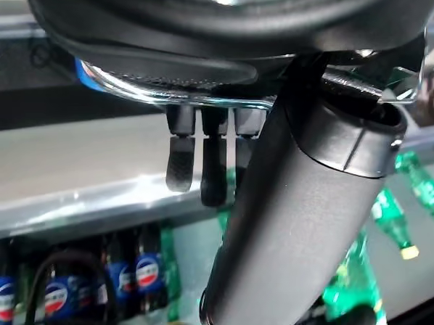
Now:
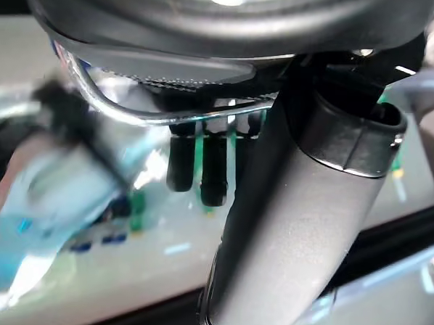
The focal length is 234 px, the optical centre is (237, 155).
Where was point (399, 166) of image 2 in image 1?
out of view
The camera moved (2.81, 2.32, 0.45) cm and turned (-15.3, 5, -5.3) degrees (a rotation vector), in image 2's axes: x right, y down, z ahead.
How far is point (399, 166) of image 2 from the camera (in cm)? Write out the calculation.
Same point in image 1: out of view, so can't triangulate
Depth by eye ≈ 75.8 cm
